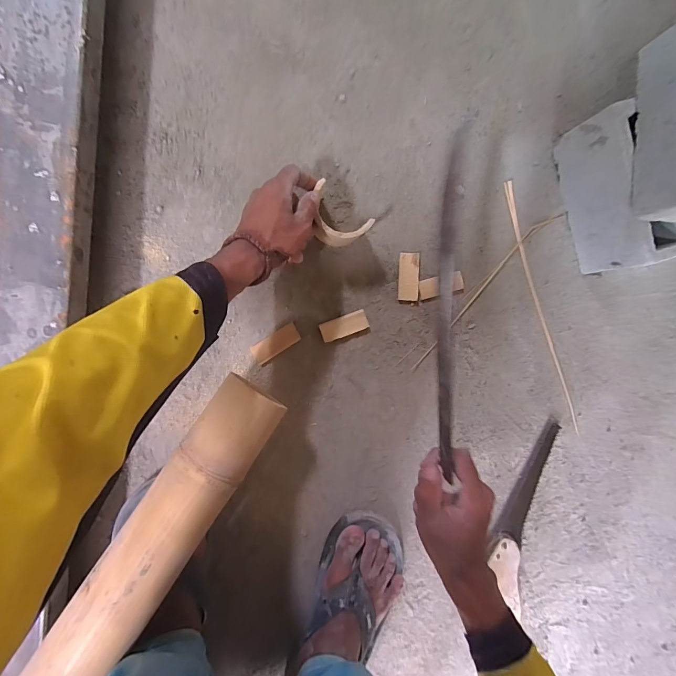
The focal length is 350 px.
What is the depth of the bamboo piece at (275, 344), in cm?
46.3
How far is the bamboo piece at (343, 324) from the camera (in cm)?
47.6
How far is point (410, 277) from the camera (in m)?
0.486
